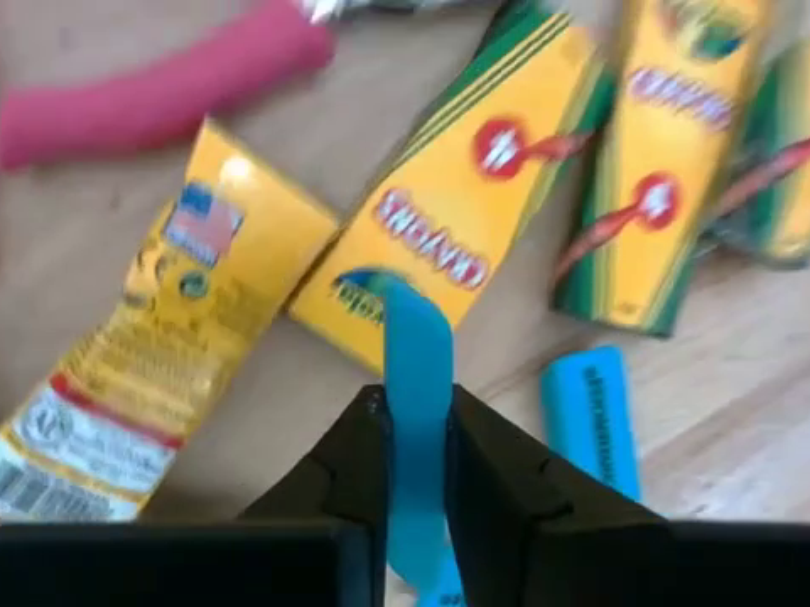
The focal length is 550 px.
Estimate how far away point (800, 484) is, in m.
0.185
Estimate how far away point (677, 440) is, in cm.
17.4
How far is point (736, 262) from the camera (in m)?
0.169
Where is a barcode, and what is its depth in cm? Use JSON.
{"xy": [24, 491], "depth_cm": 12.8}
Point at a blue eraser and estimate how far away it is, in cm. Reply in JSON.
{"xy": [583, 380], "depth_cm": 15.6}
